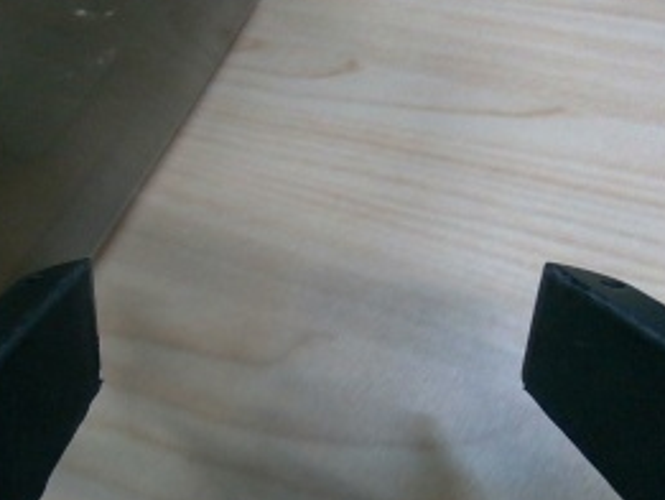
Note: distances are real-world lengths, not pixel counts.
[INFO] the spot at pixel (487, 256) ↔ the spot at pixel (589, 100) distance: 72mm
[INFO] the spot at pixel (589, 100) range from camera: 185mm
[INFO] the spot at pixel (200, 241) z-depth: 142mm
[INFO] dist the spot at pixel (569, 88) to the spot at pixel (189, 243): 130mm
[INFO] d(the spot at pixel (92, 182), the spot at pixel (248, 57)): 70mm
